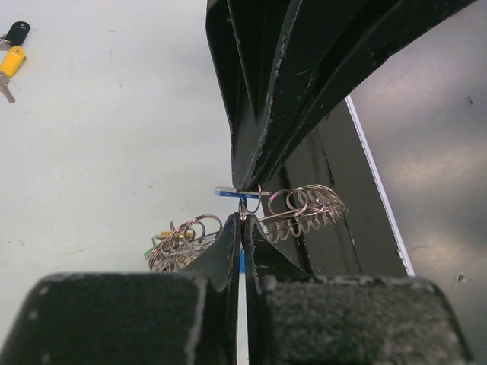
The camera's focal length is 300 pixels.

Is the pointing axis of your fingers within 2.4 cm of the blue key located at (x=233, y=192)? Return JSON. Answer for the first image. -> {"estimate": true}
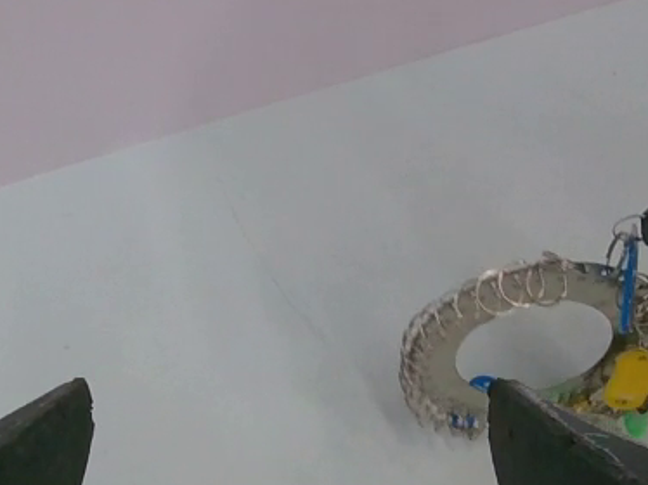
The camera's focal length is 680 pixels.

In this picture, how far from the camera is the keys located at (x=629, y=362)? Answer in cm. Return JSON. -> {"estimate_cm": 35}
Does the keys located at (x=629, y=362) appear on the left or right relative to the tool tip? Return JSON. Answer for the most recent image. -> {"estimate": "right"}
